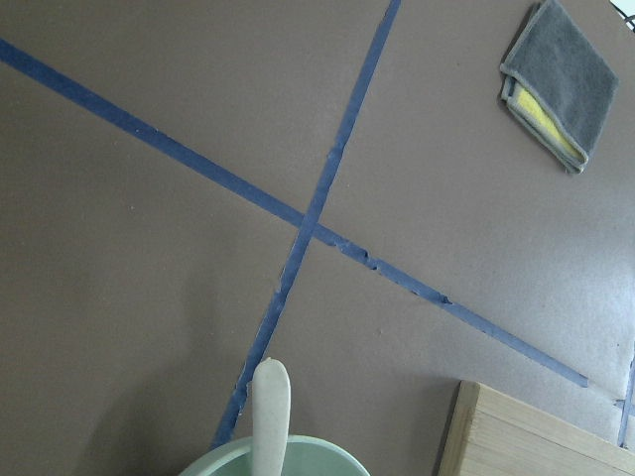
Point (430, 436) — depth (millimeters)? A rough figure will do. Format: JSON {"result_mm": 333}
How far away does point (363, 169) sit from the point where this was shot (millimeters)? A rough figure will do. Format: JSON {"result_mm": 325}
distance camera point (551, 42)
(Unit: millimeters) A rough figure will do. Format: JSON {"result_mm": 426}
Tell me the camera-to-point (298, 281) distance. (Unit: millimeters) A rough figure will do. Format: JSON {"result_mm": 292}
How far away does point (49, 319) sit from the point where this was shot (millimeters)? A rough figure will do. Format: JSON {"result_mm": 225}
